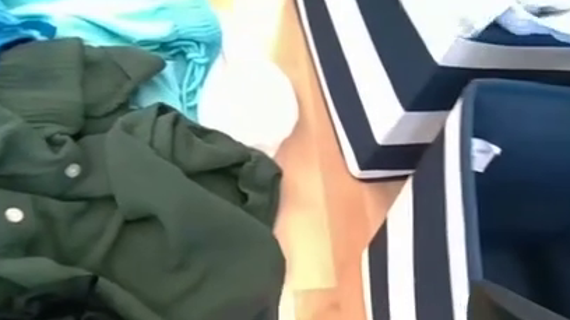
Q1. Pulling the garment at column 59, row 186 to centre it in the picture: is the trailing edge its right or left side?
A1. Left.

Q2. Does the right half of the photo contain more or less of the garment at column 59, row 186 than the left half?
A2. Less.

